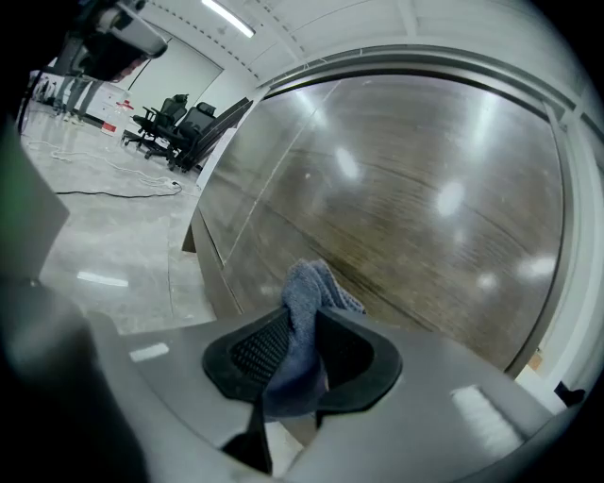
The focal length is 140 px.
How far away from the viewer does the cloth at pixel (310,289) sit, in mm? 107
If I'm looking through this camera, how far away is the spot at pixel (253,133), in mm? 319
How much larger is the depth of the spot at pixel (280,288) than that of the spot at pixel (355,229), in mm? 32
